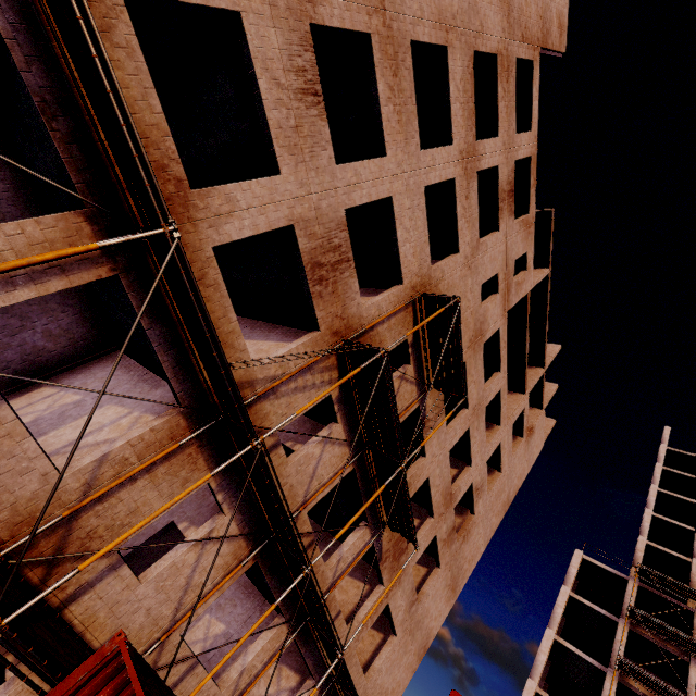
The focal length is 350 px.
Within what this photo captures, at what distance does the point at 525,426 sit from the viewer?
25844 millimetres

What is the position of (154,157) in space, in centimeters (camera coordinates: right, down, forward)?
(-344, -340, 620)

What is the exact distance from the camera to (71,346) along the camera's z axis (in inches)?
481

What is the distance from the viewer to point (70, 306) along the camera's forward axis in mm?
12008

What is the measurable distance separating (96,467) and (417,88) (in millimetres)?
15663

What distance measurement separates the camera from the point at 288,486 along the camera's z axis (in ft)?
32.4

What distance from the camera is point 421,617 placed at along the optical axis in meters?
18.1

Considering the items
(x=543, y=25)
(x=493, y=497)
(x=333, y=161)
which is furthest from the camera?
(x=493, y=497)

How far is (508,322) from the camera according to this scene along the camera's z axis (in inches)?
920

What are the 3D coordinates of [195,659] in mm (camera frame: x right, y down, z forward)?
(-3783, 7715, 8617)

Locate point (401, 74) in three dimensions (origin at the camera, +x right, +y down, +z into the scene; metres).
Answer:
(1.59, -8.07, 10.27)

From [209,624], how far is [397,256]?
57.1 ft

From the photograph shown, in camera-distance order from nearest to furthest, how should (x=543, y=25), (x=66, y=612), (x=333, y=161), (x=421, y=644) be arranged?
(x=66, y=612), (x=333, y=161), (x=543, y=25), (x=421, y=644)

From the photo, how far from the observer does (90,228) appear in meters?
5.73

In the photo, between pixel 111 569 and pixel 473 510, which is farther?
pixel 473 510

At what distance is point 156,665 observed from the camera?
790cm

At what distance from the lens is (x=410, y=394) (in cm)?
1363

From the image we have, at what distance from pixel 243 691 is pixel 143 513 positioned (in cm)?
713

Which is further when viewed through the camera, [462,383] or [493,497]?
[493,497]

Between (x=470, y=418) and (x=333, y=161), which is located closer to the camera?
(x=333, y=161)

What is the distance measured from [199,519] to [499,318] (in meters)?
16.5

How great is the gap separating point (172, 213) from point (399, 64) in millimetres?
8287

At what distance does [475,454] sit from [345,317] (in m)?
13.7
